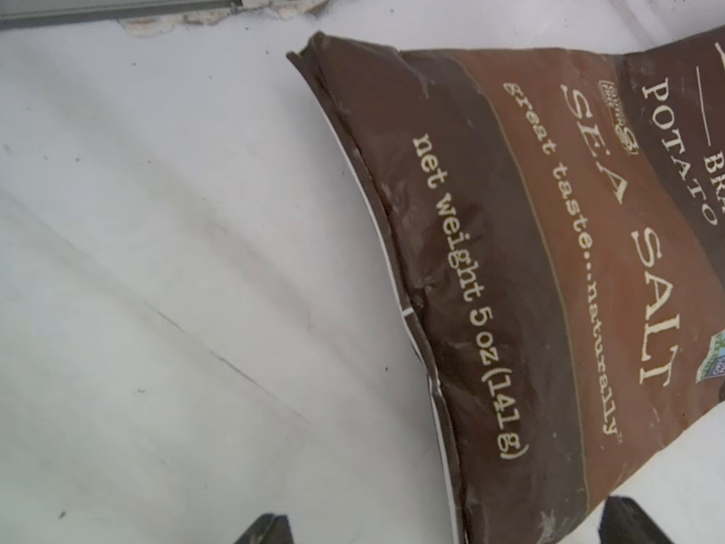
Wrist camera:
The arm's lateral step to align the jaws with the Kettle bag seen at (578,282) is 2.0 in right.
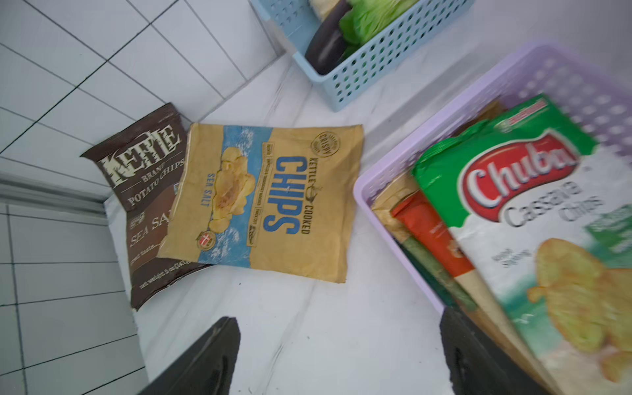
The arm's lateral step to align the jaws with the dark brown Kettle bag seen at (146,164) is 12.6 in left.
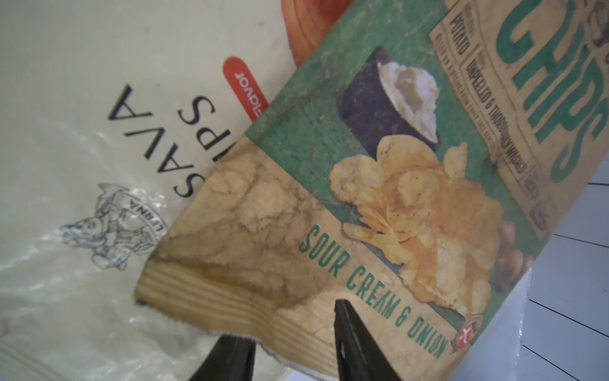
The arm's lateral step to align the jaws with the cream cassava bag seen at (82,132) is 2.8 in left.
